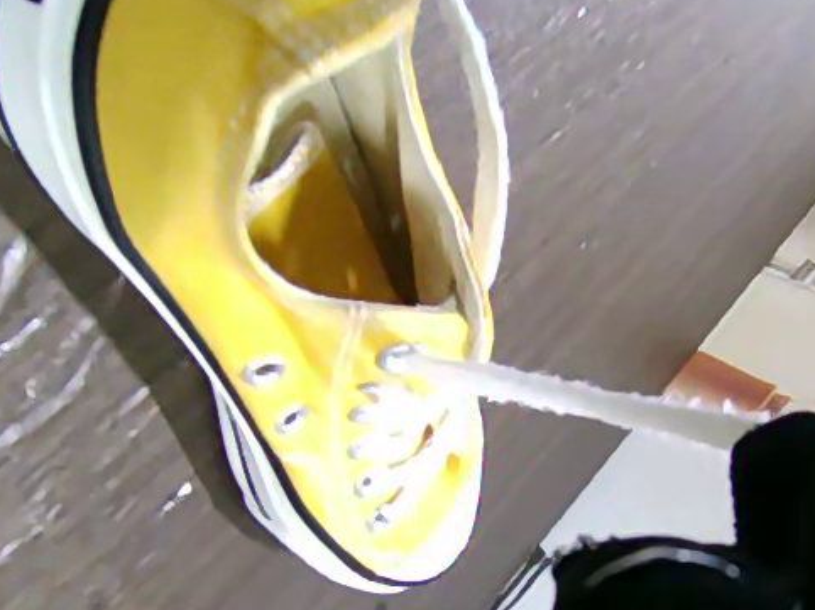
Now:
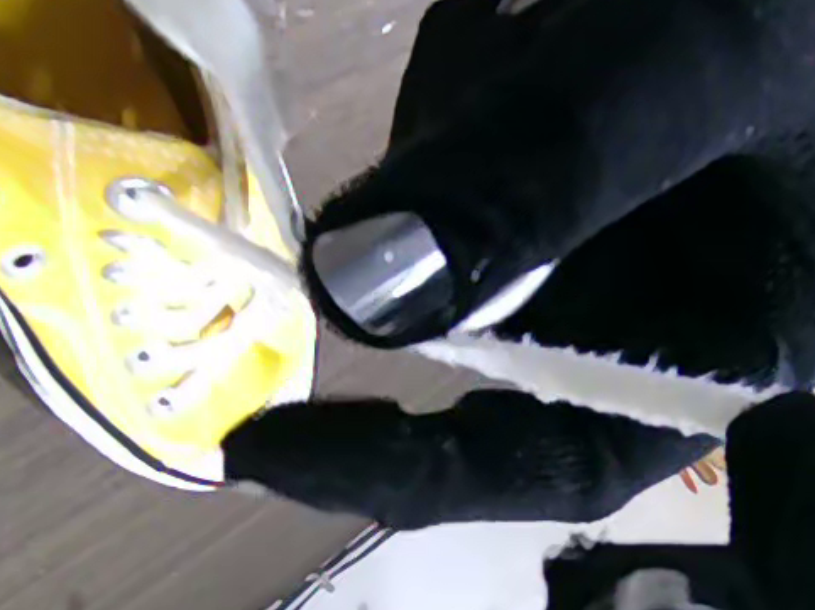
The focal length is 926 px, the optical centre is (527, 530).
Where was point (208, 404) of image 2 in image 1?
[414, 515]
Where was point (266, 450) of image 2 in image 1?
moved
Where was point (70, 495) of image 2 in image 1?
out of view
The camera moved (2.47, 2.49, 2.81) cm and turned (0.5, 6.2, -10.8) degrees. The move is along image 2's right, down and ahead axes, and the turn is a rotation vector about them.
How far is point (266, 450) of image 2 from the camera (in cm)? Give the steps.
In image 1: it moved, so can't triangulate
Depth ≈ 14.4 cm
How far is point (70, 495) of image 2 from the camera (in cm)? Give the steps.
In image 1: out of view, so can't triangulate
Depth ≈ 32.2 cm
